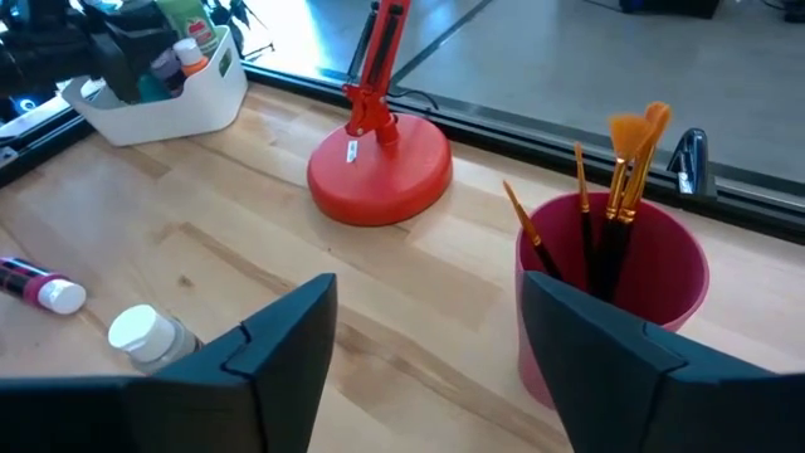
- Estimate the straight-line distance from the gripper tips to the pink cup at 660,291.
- 0.144 m
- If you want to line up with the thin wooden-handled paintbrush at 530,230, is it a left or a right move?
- right
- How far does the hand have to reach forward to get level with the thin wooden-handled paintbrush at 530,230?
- 0.080 m
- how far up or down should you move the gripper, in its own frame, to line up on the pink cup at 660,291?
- 0.044 m down
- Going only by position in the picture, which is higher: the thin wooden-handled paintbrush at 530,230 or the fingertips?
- the thin wooden-handled paintbrush at 530,230
